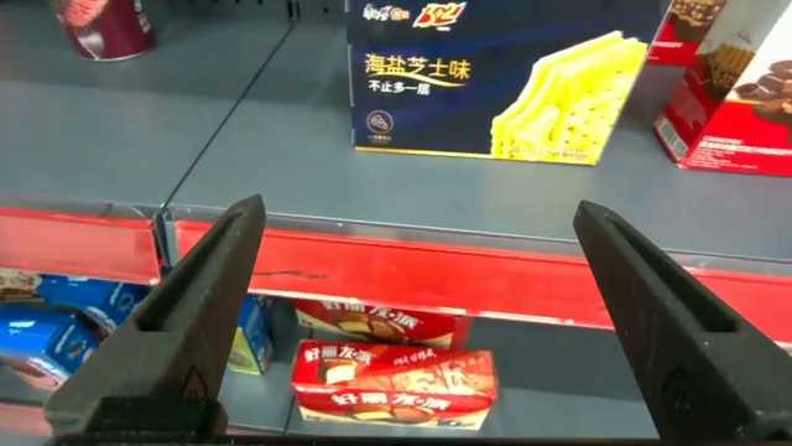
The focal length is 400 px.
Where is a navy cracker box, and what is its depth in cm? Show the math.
Location: (493, 78)
Edge pixels: (352, 82), (632, 82)
Apparent size = 632 − 352 = 280 px
Physical size ≈ 16.1 cm
Distance = focal length × physical size / apparent size = 400 × 16.1 / 280 = 23.0 cm
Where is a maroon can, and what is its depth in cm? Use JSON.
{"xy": [108, 26], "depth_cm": 34.8}
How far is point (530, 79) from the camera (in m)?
0.232
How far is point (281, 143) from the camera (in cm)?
28.3
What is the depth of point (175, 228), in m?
0.234
